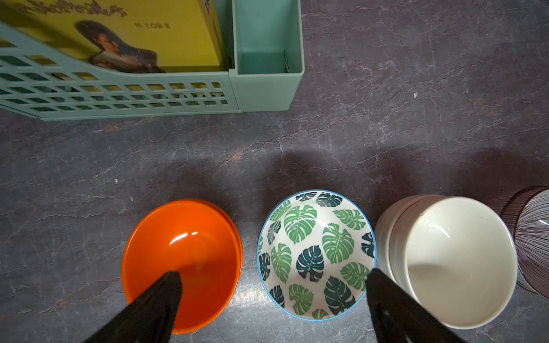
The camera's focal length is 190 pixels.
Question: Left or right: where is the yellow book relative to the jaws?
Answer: Left.

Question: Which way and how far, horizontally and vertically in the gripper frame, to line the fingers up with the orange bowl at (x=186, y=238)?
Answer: 9.9 cm left / 7.7 cm down.

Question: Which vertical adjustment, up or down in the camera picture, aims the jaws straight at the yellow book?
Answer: Up.

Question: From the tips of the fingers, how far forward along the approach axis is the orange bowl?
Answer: ~10.2 cm.

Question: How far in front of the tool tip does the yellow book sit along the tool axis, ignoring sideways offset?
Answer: ~11.3 cm.

